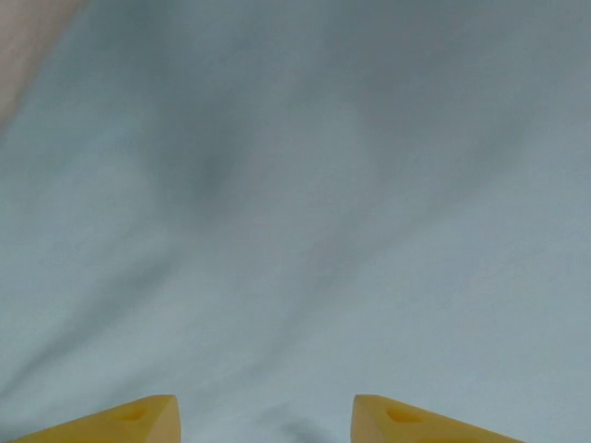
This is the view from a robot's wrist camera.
Right now, the blue cloth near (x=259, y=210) is 3.0 inches from the gripper tips.
